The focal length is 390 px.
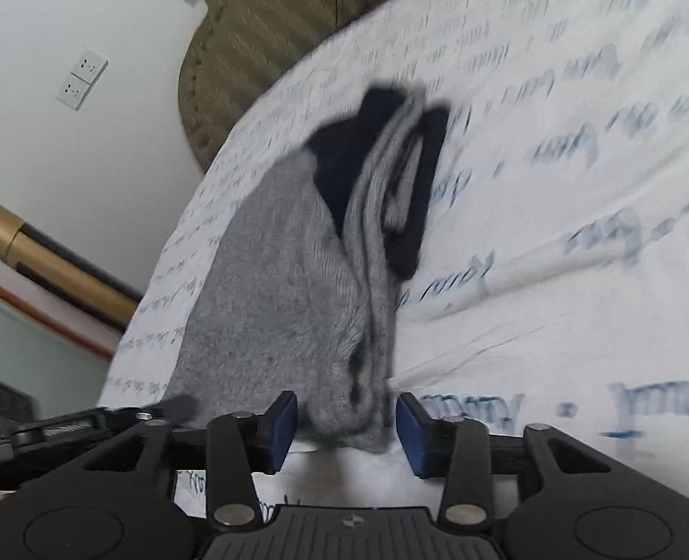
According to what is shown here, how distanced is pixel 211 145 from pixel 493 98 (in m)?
0.957

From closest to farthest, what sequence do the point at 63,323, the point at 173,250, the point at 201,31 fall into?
the point at 173,250, the point at 201,31, the point at 63,323

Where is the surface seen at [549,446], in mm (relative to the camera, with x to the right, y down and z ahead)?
(47, 37, 75)

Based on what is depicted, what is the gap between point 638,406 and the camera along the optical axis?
9.0 centimetres

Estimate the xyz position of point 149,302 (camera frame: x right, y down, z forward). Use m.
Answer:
(-0.334, 0.033, 0.614)

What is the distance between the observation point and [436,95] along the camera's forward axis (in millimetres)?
278

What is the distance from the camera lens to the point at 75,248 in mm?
992

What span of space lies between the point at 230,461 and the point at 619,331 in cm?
12.2

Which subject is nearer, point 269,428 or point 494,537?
point 494,537

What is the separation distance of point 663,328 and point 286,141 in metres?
0.493

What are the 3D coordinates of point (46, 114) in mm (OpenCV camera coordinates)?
(-880, -511, 837)

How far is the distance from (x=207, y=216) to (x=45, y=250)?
0.668m

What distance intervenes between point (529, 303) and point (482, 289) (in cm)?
2.3

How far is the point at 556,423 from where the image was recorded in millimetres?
108

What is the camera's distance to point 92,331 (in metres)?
1.197

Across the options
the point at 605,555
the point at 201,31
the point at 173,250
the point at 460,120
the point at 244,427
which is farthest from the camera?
the point at 201,31

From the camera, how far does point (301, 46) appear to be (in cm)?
97.9

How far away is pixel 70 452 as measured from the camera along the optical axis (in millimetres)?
154

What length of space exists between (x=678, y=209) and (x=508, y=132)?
0.369 feet

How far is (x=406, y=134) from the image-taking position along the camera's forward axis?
0.239 metres

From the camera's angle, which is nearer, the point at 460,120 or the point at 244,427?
the point at 244,427

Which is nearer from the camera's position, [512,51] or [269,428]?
[269,428]

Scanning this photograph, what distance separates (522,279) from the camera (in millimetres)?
145
